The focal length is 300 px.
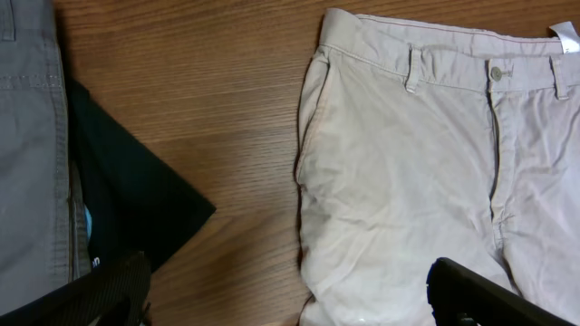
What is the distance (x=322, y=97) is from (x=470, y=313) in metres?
0.282

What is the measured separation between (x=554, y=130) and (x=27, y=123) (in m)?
0.576

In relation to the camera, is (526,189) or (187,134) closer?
(187,134)

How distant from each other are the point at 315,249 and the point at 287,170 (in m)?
0.093

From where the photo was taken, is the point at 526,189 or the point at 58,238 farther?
the point at 526,189

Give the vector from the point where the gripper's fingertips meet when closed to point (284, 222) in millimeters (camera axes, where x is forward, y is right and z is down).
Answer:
(230, -7, 31)

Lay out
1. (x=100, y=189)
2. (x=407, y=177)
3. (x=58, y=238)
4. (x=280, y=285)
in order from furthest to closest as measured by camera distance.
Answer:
(x=407, y=177), (x=280, y=285), (x=100, y=189), (x=58, y=238)

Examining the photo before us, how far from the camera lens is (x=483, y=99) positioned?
359mm

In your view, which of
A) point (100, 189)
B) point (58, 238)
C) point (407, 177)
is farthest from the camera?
point (407, 177)

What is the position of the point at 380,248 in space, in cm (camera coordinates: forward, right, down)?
(33.7, 10.1, 9.7)

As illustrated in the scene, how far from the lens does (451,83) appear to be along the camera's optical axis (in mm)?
354

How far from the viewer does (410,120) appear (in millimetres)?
346

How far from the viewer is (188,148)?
314 millimetres

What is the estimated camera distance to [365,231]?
335 mm

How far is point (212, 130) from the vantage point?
31.7 cm

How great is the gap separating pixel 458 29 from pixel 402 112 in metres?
0.128

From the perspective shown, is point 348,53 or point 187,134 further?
point 348,53

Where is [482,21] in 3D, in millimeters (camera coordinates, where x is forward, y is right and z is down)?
(361, 237, -177)

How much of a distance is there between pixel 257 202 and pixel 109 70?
20.9 cm

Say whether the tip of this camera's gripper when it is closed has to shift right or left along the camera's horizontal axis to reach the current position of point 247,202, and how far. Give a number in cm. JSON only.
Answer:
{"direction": "left", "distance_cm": 4.6}

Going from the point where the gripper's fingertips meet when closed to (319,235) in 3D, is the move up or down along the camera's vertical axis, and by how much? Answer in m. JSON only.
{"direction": "down", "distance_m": 0.046}

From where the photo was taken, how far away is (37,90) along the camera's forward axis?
25.9 cm

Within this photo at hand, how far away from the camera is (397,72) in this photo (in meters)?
0.346

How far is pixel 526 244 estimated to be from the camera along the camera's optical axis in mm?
360

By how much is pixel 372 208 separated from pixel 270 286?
0.470 feet

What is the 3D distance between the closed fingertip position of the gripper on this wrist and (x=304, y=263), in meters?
0.242

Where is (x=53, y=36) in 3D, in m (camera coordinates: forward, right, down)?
(0.266, -0.218, -0.117)
